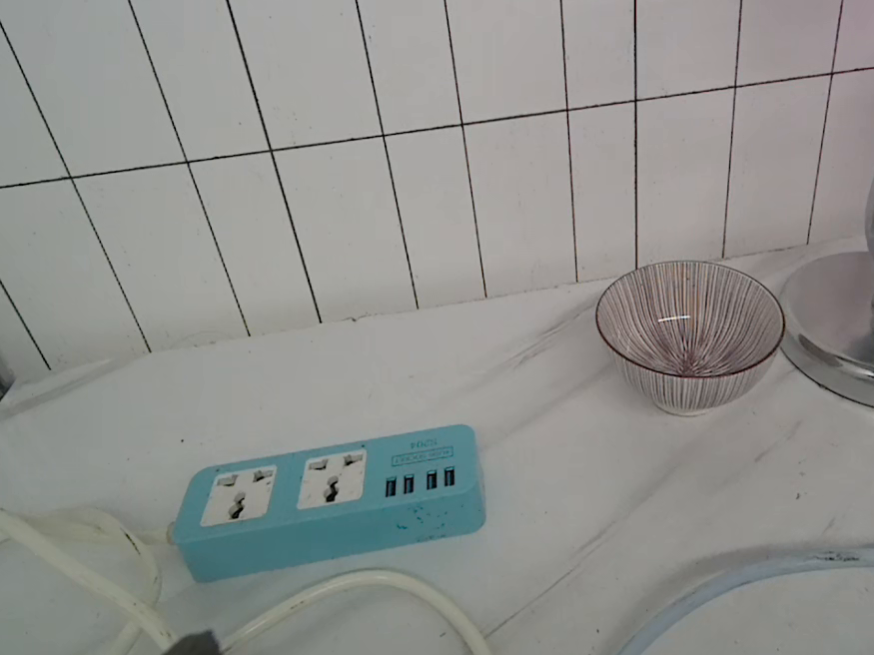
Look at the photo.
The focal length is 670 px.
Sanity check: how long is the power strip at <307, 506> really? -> The true length of the power strip at <307, 506>, not its pixel size, is 6.1in.
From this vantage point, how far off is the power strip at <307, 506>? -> Seen from the camera, the power strip at <307, 506> lies at a depth of 13.4in.
